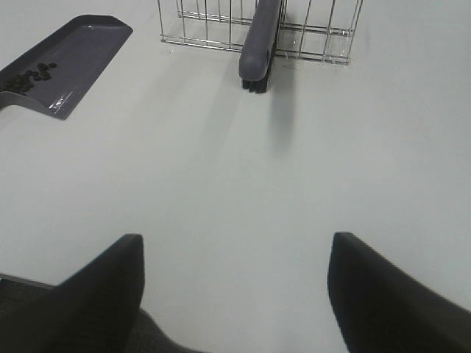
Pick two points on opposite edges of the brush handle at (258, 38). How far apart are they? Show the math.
Physical size ≈ 2.8 cm
Edge pixels: (247, 35), (273, 43)
Apparent size = sqrt((273 - 247)^2 + (43 - 35)^2) = 27 px
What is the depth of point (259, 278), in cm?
35.4
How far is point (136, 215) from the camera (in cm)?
39.5
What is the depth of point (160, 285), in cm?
34.8
